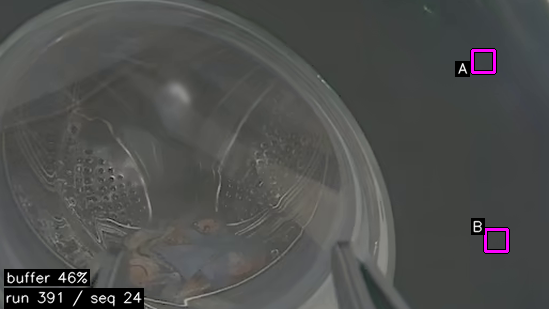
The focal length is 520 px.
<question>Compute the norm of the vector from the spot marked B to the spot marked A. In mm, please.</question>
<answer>around 77 mm</answer>
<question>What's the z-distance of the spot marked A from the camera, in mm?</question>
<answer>around 198 mm</answer>
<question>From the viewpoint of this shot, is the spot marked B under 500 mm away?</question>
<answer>yes</answer>
